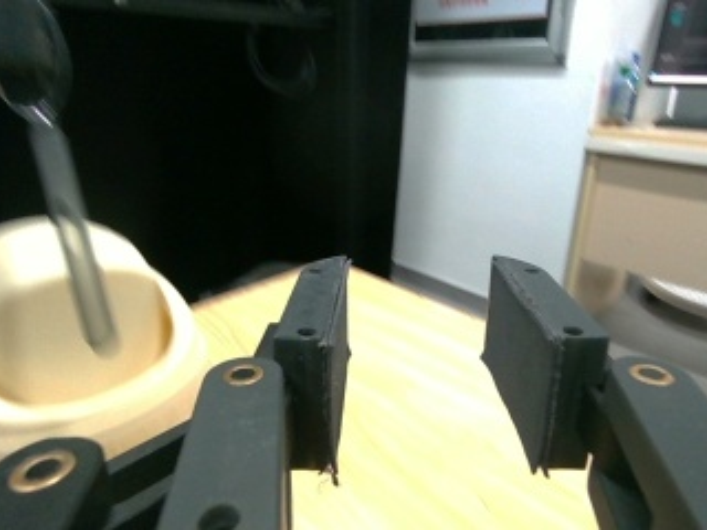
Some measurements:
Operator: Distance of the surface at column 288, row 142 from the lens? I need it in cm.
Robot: Roughly 177.2cm.
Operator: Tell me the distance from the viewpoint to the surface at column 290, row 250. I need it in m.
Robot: Around 1.958m.
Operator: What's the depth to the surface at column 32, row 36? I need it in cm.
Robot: Maybe 18.2cm.
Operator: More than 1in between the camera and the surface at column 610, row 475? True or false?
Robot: true
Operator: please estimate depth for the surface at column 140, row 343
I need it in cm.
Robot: Maybe 29.1cm.
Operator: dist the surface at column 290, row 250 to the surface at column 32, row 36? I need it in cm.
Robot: Somewhere around 178.2cm.
